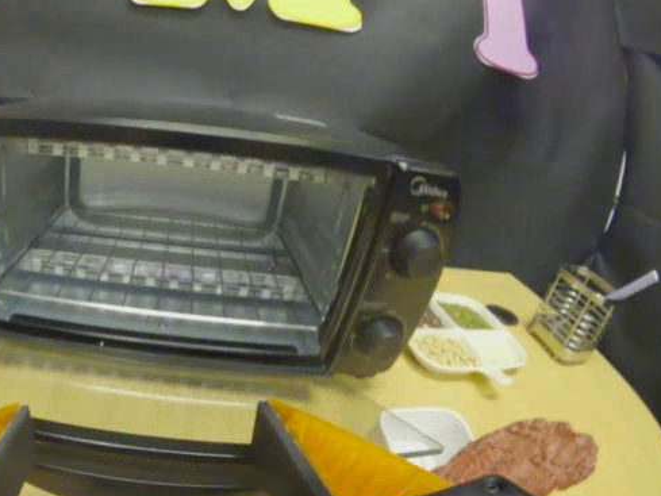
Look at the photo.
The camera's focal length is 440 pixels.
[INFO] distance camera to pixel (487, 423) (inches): 13.3
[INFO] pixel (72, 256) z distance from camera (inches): 13.2
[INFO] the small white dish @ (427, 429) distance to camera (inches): 10.9
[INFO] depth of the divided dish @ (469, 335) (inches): 17.9
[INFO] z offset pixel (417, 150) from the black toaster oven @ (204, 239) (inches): 10.1
